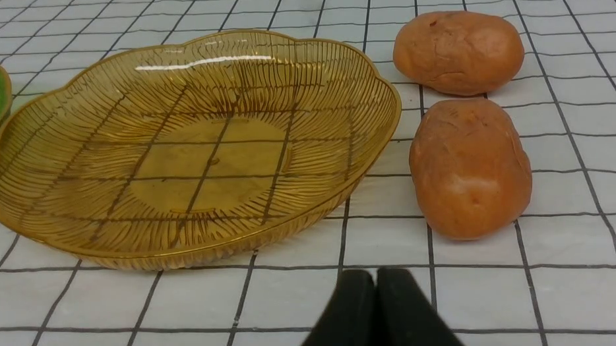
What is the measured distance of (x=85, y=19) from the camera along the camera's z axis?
25.77 inches

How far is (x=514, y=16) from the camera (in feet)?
1.817

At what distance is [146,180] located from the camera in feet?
1.319

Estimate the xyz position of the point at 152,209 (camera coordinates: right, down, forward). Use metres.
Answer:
(-0.095, 0.022, 0.376)

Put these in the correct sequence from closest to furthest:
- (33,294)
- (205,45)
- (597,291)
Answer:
(597,291)
(33,294)
(205,45)

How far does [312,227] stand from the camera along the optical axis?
1.145 feet

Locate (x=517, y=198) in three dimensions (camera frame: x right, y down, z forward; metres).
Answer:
(0.106, 0.013, 0.297)

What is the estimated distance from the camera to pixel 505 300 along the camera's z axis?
11.40 inches

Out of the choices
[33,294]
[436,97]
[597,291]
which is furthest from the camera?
[436,97]

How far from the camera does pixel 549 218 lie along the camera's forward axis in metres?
0.332

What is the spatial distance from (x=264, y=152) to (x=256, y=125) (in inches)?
1.44

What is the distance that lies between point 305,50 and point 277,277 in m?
0.209

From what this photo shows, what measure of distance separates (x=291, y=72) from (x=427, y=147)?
188 mm

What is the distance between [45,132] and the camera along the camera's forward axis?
0.427 meters

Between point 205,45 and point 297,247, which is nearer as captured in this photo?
point 297,247

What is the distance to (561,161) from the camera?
371 mm

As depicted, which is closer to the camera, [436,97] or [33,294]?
[33,294]

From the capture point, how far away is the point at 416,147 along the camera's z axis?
1.063 feet

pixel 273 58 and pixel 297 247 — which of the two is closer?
pixel 297 247

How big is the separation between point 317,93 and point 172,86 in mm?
117

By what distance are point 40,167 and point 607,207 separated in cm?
35.4

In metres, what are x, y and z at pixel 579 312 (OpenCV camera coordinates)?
(0.129, 0.067, 0.278)
